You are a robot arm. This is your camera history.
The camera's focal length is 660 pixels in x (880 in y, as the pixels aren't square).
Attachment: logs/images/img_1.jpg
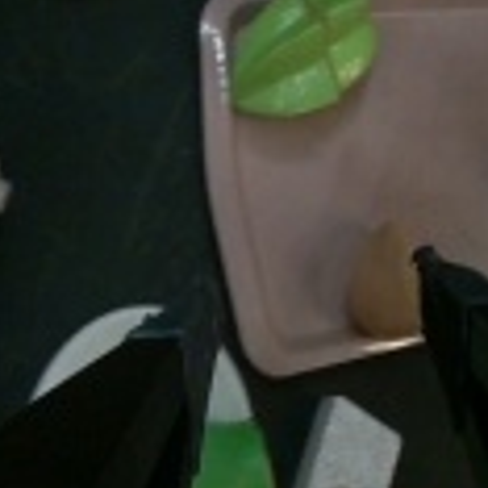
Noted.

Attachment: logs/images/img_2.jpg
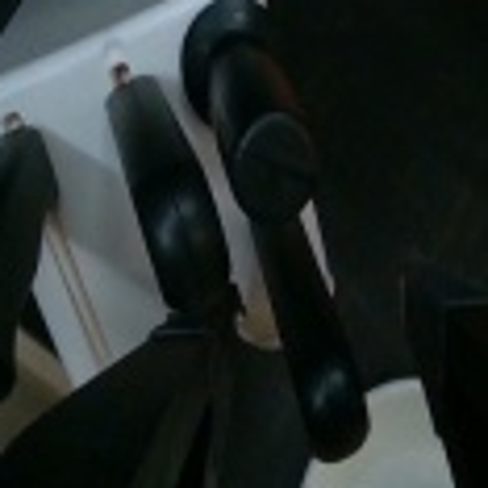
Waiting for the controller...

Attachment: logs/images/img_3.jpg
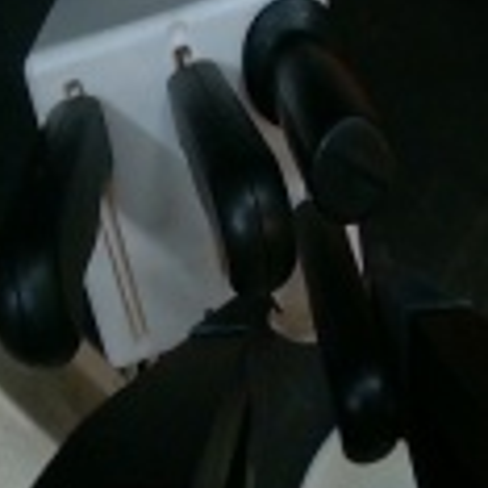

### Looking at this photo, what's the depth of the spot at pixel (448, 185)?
10.9 inches, roughly.

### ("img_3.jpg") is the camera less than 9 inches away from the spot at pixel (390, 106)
no

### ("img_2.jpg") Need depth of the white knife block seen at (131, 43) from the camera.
The white knife block seen at (131, 43) sits about 5.8 inches away.

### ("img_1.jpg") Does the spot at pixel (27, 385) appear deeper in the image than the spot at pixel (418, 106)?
no

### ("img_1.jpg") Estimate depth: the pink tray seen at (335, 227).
About 12.8 inches from the camera.

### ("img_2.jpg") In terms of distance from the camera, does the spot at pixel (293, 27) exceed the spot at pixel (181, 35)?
yes

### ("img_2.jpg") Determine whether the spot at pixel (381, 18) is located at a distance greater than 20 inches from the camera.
no

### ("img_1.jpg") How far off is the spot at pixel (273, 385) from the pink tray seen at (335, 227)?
I'd say 2.6 inches.

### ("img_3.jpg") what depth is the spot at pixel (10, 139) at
The camera is 11.4 inches from the spot at pixel (10, 139).

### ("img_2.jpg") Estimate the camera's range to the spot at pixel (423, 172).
Approximately 10.7 inches.

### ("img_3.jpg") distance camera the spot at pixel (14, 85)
Looks like 11.5 inches.

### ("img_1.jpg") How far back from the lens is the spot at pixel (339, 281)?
It's roughly 12.6 inches from the lens.

